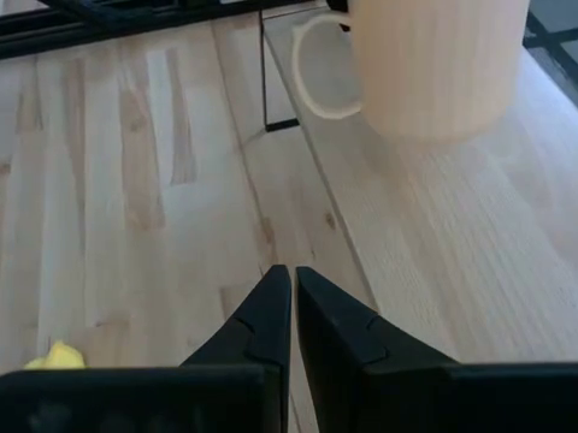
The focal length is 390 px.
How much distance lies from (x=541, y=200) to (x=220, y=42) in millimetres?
458

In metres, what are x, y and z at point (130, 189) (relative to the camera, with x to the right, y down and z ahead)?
(-0.180, -0.031, 0.434)

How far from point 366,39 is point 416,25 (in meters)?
0.027

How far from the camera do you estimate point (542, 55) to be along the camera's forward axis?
1792 mm

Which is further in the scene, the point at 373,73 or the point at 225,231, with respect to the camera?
the point at 225,231

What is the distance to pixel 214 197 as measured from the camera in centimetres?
42.9

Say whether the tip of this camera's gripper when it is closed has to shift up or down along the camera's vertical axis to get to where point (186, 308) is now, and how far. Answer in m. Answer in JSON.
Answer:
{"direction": "down", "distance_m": 0.070}

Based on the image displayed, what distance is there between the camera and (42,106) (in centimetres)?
49.4

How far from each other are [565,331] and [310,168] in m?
0.287

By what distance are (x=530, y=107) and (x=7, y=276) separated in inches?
19.47

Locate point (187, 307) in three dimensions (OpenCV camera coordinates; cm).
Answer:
(-9.8, 8.7, 37.1)

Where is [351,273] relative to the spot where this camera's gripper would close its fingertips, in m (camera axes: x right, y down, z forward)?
(0.057, 0.038, 0.280)

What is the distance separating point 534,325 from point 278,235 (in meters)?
0.241

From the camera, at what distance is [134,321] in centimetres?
36.3

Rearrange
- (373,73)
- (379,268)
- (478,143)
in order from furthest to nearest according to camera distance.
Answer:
(478,143) > (379,268) > (373,73)

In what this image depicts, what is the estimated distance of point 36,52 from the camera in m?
0.542

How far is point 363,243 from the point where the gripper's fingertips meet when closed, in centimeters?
14.1

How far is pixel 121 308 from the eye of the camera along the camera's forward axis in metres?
0.369

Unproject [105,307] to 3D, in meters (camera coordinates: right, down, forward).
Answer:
(-0.179, 0.088, 0.369)

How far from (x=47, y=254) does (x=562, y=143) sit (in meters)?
0.466

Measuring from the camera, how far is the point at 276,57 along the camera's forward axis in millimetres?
330

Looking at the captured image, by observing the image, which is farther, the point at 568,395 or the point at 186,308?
the point at 186,308

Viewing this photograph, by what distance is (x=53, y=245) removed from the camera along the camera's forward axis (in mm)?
399

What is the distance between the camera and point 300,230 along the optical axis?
412 mm

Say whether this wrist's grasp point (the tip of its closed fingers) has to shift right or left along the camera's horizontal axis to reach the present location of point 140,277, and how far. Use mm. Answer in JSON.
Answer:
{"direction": "left", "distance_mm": 153}

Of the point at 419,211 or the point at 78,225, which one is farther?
the point at 78,225

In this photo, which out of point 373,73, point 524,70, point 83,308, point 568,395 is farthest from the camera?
point 83,308
